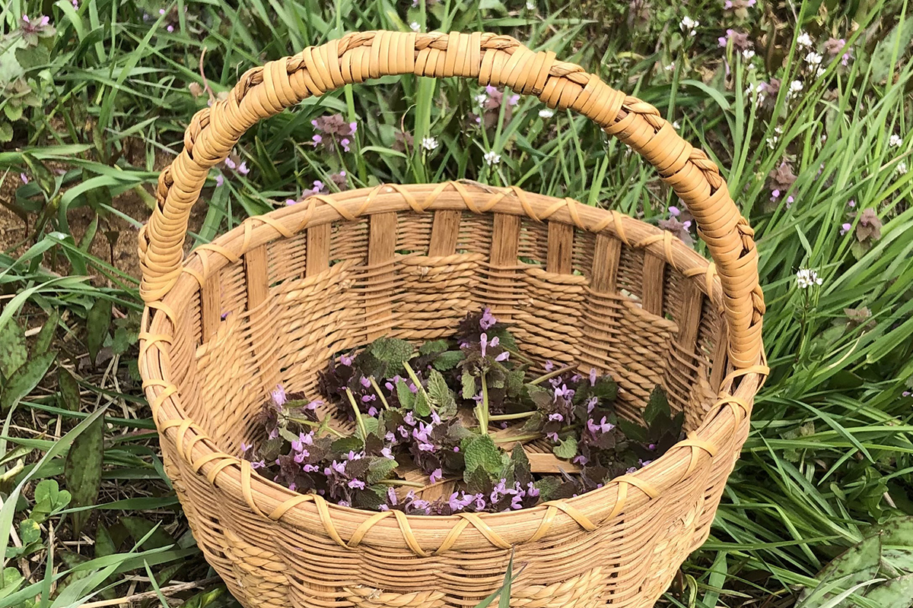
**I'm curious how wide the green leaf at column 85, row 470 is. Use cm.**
Best guess: 1.6 cm.

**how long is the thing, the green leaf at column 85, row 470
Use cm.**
5.1 cm end to end.

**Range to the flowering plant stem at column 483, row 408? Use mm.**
That's 632 mm.

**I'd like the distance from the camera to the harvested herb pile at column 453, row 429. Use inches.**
Somewhere near 23.9 in.

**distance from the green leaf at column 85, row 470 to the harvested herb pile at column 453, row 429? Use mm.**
Roughly 165 mm.

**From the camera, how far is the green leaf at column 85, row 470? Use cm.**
Roughly 57.3 cm.

